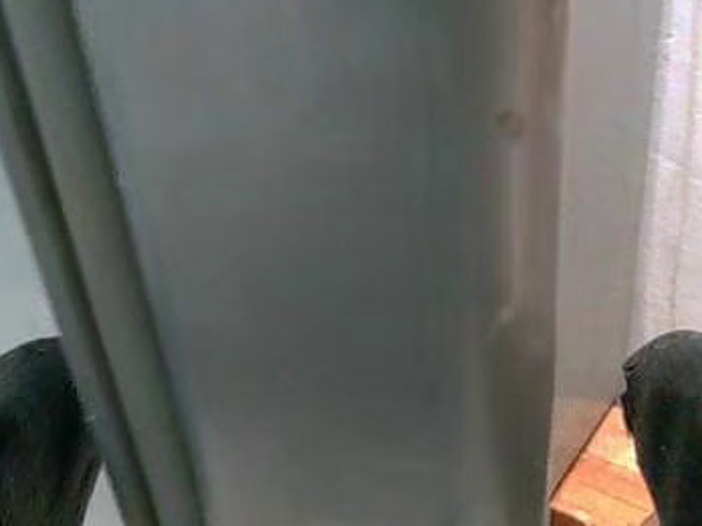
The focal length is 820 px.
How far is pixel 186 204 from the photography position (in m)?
0.07

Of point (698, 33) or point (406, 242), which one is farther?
point (698, 33)

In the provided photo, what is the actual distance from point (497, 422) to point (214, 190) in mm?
36

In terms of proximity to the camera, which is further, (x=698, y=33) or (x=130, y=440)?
(x=698, y=33)

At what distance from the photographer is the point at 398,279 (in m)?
0.07

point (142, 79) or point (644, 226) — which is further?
point (644, 226)

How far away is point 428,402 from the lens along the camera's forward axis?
0.266 feet

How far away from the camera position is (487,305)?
0.253 ft

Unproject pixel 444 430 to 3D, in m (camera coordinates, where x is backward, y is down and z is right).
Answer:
(-0.082, 0.017, 0.009)

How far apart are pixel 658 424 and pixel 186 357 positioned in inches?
2.14

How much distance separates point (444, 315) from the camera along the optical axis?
0.08 m

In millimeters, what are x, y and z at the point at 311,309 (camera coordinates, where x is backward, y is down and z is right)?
(-77, 4, -4)

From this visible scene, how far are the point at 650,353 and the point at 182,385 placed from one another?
0.192 ft

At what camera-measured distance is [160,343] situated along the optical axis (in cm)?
8.1

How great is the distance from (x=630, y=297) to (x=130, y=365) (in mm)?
873

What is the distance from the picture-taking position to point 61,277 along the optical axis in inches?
3.25

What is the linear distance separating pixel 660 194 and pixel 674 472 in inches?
32.29

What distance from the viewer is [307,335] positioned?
7.8cm

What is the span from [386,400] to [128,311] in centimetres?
2.7

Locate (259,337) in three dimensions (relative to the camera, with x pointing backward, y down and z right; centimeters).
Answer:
(-7.9, 0.7, -0.9)

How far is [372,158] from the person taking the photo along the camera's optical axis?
0.07 m
